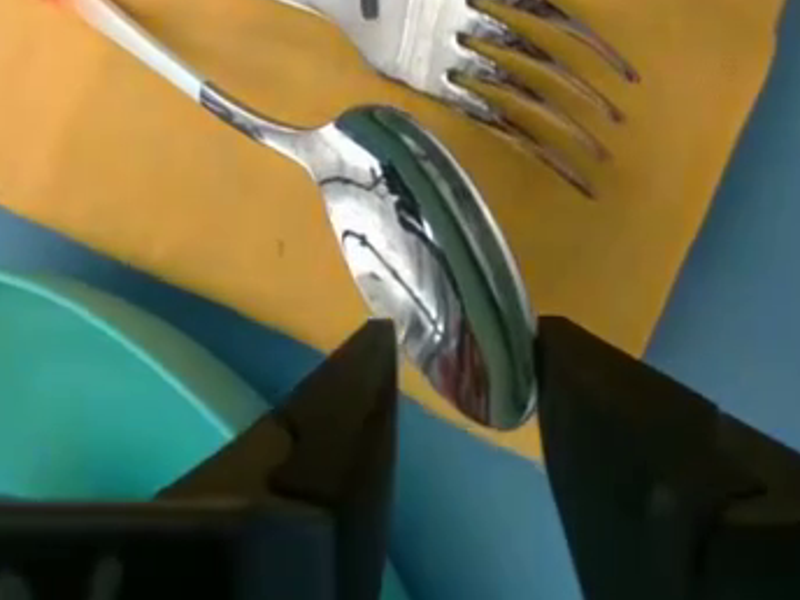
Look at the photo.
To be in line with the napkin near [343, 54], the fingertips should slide 2.0 centimetres left.
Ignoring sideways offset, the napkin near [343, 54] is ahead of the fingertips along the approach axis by 5.1 centimetres.
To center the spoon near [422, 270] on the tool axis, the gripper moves 0.6 centimetres left and 1.0 centimetres up.
